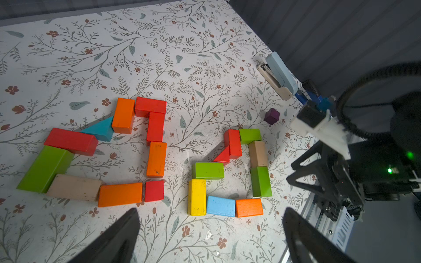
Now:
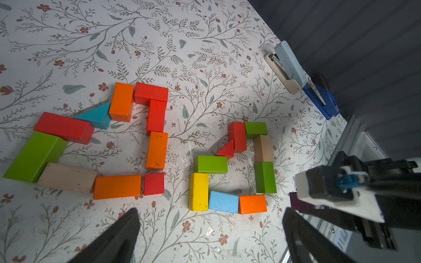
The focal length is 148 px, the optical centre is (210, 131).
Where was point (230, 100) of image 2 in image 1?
[225, 109]
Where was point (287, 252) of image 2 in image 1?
[286, 253]
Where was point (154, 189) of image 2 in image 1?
[154, 195]
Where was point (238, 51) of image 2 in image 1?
[231, 63]
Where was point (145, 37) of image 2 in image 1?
[144, 55]
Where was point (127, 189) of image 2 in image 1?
[129, 197]
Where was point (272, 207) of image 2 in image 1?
[269, 210]
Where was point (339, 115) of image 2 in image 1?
[330, 118]
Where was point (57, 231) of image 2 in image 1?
[65, 238]
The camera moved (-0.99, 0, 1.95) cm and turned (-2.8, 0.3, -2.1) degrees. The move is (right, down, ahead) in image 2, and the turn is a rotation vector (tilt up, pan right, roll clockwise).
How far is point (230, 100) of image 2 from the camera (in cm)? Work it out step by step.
In image 1: (225, 109)
Lens distortion: small
With the camera's turn undone = (225, 109) rotated by (2.8, -0.3, 2.1) degrees = (225, 102)
Disparity in x = 225 - 230 = -5 px, too small to triangulate
Estimated depth ≈ 38.2 cm
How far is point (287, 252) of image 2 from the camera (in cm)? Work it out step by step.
In image 1: (286, 253)
Lens distortion: small, but non-square pixels can throw off triangulation
Estimated depth ≈ 30.4 cm
